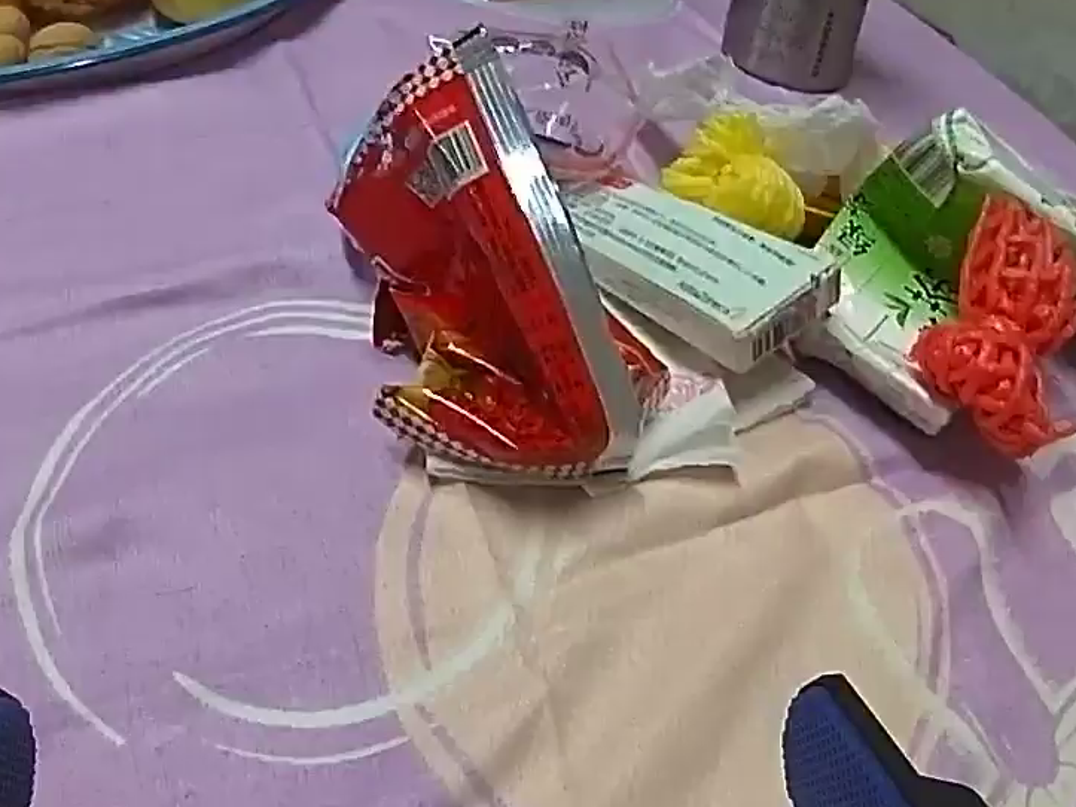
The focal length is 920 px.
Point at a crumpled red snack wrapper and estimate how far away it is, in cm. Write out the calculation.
Location: (500, 270)
Edges: (376, 108), (564, 479)
Span in pixels = √((564 − 376)² + (479 − 108)²) = 416 px
Physical span ≈ 11.1 cm
Depth = focal length × physical span ÷ span in pixels = 920 × 11.1 ÷ 416 = 24.5 cm
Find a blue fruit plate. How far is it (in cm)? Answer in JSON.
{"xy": [82, 39], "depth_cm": 39.4}
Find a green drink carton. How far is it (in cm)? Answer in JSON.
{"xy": [908, 231], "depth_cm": 28.5}
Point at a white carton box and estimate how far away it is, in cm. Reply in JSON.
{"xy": [700, 270], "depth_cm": 25.9}
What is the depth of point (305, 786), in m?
0.191
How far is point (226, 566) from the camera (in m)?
0.230
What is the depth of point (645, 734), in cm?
20.0
